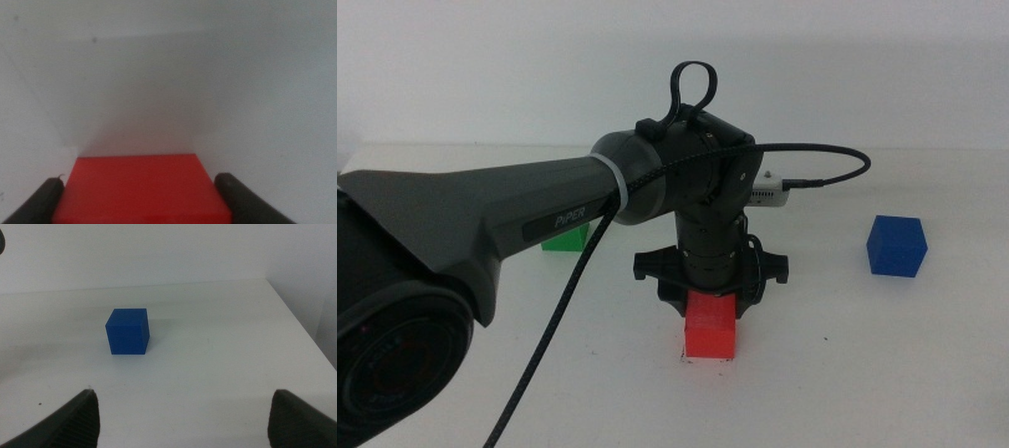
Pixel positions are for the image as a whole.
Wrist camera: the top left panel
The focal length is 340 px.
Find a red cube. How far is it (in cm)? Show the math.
Pixel: (140, 202)
Edge pixels: (59, 202), (224, 202)
Apparent span = 224 - 59 = 165 px
True span ≈ 5.1 cm
Distance = focal length · true span / apparent span = 340 · 5.1 / 165 = 10.5 cm
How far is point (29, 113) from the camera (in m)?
0.14
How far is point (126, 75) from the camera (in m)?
0.14
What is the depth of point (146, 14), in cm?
13.3
